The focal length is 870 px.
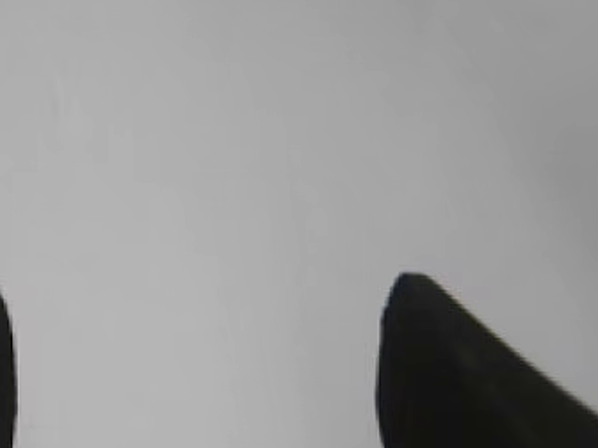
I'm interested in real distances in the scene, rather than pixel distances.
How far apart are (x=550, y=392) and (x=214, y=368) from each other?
283 millimetres

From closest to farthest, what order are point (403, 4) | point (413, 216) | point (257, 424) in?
point (257, 424)
point (413, 216)
point (403, 4)

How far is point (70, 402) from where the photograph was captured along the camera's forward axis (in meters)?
0.352

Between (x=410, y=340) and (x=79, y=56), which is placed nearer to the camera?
(x=410, y=340)

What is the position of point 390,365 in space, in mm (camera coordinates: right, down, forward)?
(12, 19, 119)

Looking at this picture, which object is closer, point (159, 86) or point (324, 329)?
point (324, 329)

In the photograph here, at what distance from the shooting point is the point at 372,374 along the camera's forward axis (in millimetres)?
373

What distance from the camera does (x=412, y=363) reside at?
109mm

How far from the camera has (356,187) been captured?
42.2 centimetres

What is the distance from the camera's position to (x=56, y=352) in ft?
1.189

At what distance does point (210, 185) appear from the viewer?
41.4 centimetres

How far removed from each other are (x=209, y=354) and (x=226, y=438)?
0.036m

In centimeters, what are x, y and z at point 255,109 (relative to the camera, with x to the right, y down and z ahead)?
(-2.2, -5.8, 44.2)

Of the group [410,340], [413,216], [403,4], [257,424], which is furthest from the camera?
[403,4]

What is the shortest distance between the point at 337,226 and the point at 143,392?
0.387 ft

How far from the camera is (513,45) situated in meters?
0.482

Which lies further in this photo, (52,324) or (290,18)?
(290,18)

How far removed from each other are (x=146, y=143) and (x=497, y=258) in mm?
173

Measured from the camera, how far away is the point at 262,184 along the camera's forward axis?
41.8cm

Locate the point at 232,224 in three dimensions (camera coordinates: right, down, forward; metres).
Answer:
(-0.031, 0.000, 0.404)

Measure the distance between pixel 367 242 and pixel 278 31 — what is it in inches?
5.43

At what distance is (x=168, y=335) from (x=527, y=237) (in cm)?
17.2

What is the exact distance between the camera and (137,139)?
1.393ft
